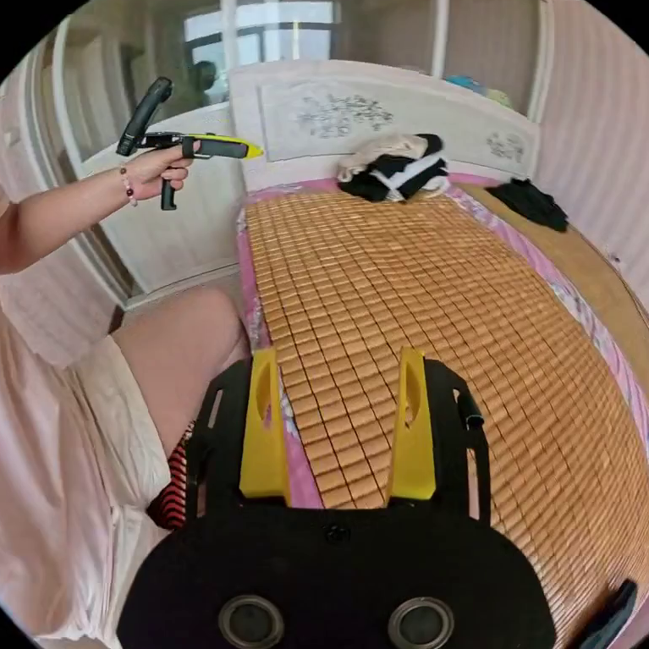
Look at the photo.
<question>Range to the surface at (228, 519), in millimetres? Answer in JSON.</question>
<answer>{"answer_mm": 42}</answer>
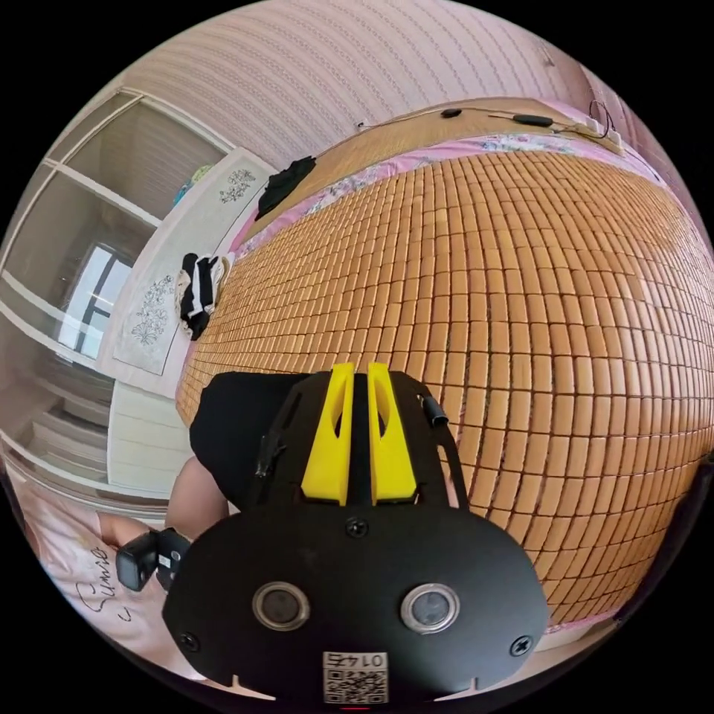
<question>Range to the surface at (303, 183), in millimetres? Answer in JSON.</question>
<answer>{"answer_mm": 925}</answer>
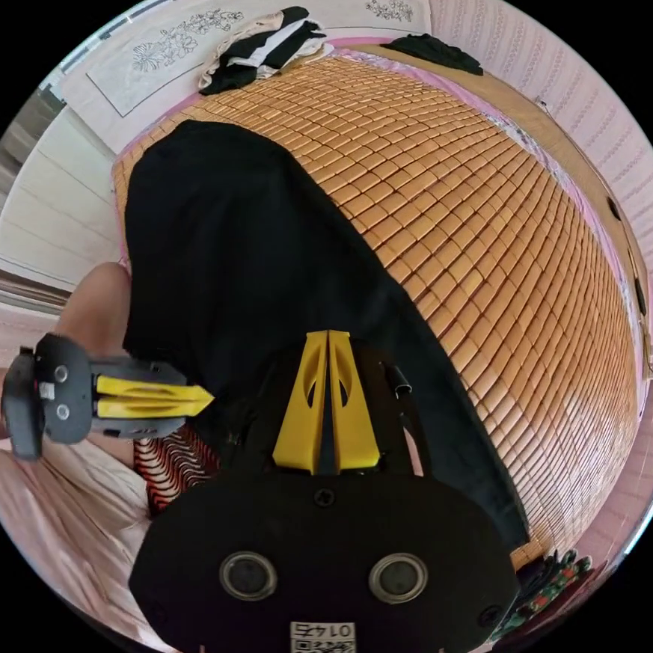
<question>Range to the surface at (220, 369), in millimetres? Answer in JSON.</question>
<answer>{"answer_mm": 214}</answer>
